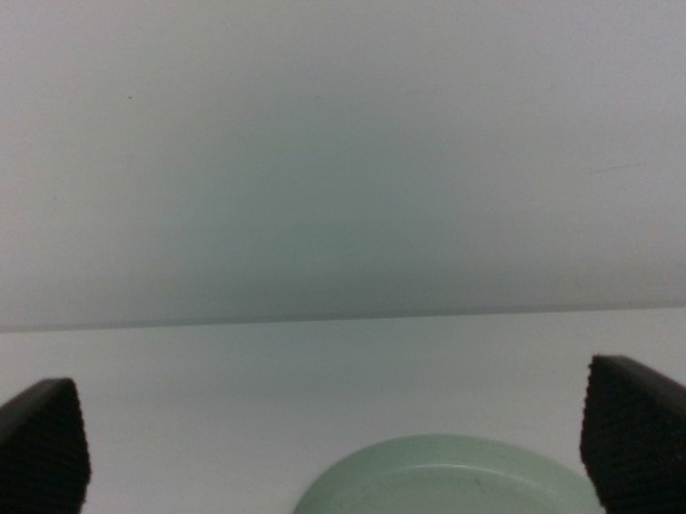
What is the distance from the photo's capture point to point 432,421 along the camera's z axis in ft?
1.54

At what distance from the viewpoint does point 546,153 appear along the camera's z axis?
642mm

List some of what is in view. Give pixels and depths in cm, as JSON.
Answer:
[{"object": "pale green bowl", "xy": [456, 483], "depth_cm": 41.3}]

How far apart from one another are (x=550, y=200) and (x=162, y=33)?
1.333ft

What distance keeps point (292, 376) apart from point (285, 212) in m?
0.19

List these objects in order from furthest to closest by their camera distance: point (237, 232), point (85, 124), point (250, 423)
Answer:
1. point (237, 232)
2. point (85, 124)
3. point (250, 423)

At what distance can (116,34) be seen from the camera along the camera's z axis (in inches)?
22.38

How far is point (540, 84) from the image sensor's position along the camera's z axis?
0.61 m

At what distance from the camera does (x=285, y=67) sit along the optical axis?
59.0 cm

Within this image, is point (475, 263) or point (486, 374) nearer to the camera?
point (486, 374)

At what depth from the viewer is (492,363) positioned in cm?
54.5

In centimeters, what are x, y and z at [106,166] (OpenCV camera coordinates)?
(-22.7, -8.7, 61.3)

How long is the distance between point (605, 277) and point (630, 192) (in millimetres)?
95

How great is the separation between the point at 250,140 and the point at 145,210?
5.02 inches

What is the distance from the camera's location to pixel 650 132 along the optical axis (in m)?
0.64

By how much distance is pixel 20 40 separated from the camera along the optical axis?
1.848 feet

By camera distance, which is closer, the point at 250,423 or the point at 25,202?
the point at 250,423

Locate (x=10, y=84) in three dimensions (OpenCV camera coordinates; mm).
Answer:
(-302, -156, 577)
